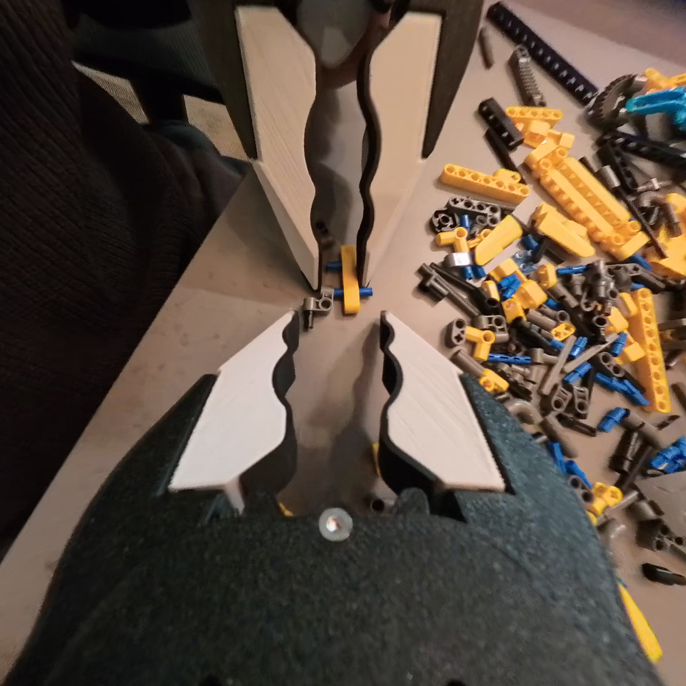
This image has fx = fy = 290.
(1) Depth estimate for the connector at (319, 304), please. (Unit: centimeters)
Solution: 15 centimeters from the camera.
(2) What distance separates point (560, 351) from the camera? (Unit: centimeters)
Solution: Point (560, 351) sits about 16 centimeters away.
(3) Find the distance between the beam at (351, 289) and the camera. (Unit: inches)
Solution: Close to 6 inches.
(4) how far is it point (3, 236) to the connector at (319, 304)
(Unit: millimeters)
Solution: 153 millimeters
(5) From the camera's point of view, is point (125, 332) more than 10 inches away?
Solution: No.
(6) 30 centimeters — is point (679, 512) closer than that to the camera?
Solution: Yes.
